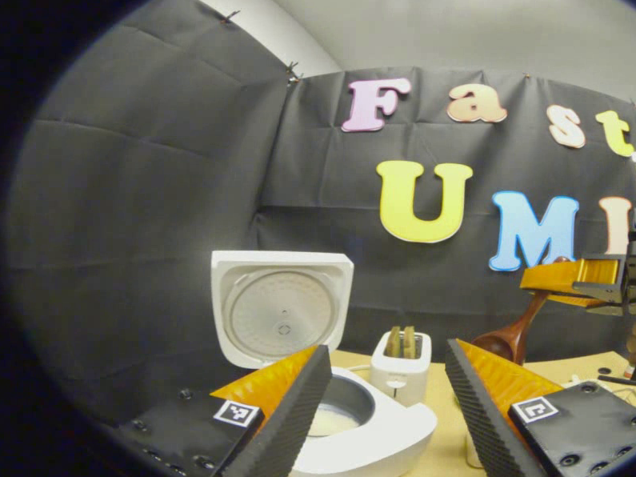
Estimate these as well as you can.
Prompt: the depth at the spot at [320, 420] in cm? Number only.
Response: 40.6

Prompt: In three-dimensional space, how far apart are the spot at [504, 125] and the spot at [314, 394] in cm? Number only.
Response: 107.1

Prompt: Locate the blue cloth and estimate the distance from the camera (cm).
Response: no blue cloth in this image

